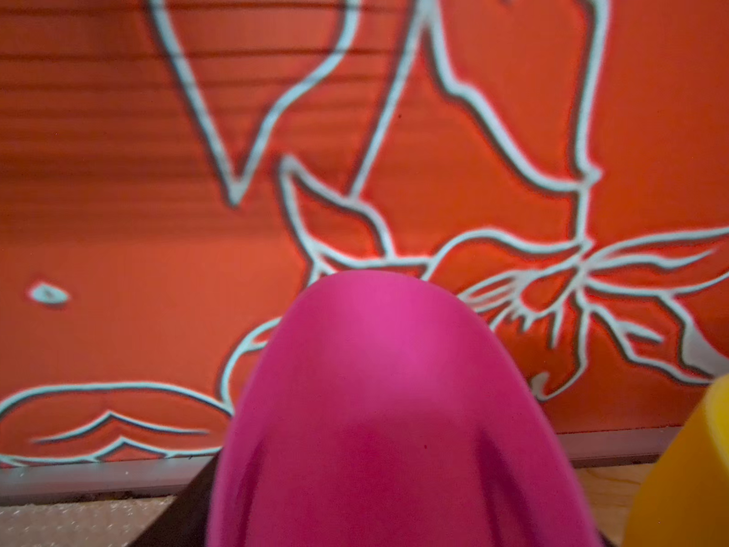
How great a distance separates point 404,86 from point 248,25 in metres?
0.069

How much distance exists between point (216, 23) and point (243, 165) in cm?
5.3

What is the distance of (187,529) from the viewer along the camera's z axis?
0.203 ft

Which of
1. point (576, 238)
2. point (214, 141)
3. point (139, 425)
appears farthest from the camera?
point (139, 425)

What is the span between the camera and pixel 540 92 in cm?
14.3

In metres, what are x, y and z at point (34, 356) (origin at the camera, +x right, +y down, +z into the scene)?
(-0.207, 0.049, 0.199)

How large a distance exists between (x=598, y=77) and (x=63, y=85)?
0.242 m

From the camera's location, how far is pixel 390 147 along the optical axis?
0.496ft

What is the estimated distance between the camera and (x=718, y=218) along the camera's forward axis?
0.180 metres

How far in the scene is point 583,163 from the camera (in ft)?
0.523

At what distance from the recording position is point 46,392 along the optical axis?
0.698 feet

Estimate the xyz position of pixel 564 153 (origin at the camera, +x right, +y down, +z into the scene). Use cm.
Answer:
(10.5, -5.8, 15.7)

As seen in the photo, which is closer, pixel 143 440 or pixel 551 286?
pixel 551 286

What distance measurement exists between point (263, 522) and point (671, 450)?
121 millimetres

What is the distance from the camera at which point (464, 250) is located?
180 millimetres

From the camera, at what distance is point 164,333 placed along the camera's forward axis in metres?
0.197
